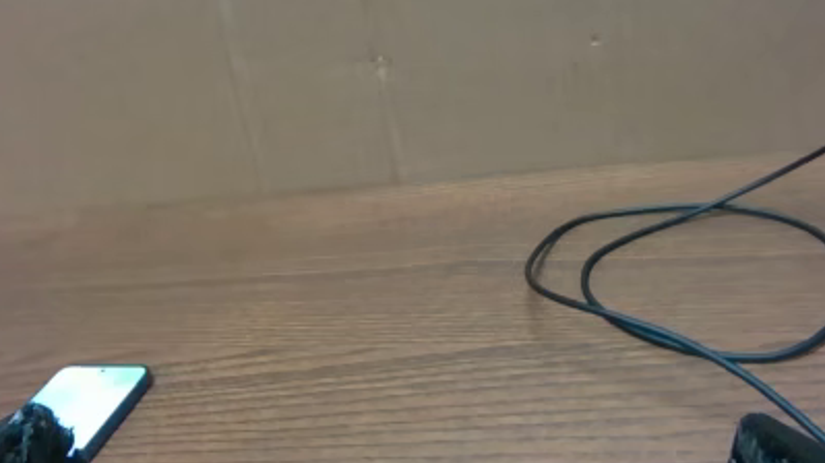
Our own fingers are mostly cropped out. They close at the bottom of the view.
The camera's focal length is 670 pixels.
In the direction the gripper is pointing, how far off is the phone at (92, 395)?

Approximately 0.262 m.

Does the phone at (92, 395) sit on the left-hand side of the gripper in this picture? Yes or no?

Yes.

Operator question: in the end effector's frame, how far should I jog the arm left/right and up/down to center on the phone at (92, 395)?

Left 0.202 m, then down 0.219 m.

